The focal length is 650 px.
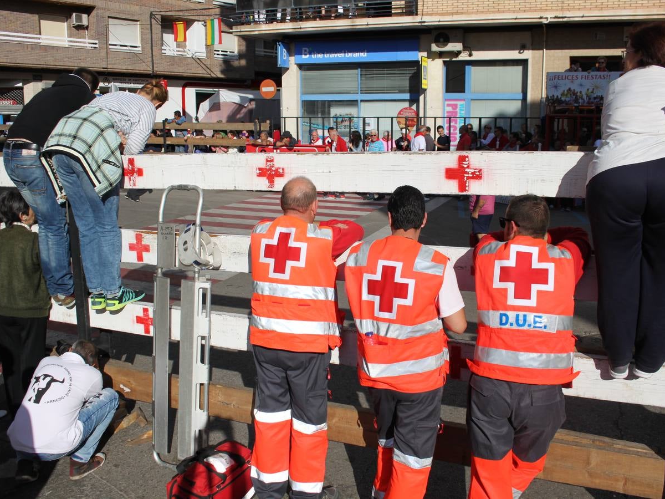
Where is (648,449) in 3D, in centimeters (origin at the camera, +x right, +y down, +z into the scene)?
(148, 94, 303)

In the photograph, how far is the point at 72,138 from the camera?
3.71m

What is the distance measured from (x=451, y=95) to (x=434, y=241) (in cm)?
1230

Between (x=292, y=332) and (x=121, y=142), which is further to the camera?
(x=121, y=142)

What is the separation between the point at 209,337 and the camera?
3.52 metres

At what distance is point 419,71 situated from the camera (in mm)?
22597

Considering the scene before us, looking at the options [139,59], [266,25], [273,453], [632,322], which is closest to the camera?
[632,322]

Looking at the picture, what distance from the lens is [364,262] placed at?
10.0 feet

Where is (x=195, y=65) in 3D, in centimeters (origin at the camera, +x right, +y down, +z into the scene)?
(-748, -1005, 3538)

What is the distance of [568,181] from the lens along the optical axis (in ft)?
9.95

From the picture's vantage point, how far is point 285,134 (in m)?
20.5

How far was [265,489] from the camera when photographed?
3.42 m

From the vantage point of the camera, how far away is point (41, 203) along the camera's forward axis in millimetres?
4051

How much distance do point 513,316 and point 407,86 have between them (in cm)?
2115

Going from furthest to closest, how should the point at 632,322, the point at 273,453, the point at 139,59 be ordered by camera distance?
the point at 139,59 → the point at 273,453 → the point at 632,322

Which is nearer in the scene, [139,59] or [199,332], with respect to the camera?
[199,332]

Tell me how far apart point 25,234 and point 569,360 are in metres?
3.53

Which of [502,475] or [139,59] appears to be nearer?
[502,475]

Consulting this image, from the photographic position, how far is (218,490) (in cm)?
346

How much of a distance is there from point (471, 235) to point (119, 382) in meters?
2.47

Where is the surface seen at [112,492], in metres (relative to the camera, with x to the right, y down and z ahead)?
(-1.30, 1.43, 3.83)

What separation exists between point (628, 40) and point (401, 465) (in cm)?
220

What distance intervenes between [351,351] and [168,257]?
1.12 metres
